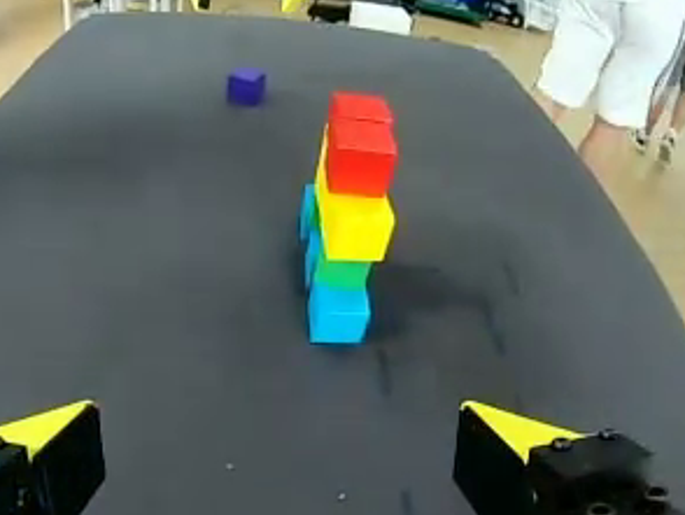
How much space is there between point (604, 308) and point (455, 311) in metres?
0.139

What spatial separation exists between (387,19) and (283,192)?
91.15 inches

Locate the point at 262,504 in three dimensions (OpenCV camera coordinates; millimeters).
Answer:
(-36, 120, 215)

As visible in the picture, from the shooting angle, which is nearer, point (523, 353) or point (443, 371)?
point (443, 371)

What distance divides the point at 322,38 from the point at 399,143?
0.290m

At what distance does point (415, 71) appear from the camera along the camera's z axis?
63.1cm

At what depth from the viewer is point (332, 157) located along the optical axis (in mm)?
244

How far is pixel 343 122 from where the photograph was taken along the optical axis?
253mm

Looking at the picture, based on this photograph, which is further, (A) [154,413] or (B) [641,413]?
(B) [641,413]

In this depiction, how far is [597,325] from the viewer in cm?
34.4

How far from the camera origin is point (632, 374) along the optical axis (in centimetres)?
31.3

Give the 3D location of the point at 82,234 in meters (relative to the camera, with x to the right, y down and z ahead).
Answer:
(-0.185, -0.016, 0.318)

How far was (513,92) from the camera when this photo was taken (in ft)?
2.144

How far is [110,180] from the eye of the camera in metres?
0.365

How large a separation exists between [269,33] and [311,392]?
1.826ft

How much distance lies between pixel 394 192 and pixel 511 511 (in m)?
0.357

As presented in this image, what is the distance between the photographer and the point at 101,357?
253 millimetres

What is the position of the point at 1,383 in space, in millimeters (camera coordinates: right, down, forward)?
(-190, 74, 223)

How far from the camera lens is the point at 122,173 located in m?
0.374

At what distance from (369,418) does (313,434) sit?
33mm

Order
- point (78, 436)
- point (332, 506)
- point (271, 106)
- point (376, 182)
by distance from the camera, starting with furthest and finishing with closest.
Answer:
point (271, 106) → point (376, 182) → point (332, 506) → point (78, 436)

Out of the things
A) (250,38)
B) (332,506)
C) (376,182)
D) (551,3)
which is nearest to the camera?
(332,506)

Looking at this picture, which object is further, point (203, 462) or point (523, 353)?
point (523, 353)
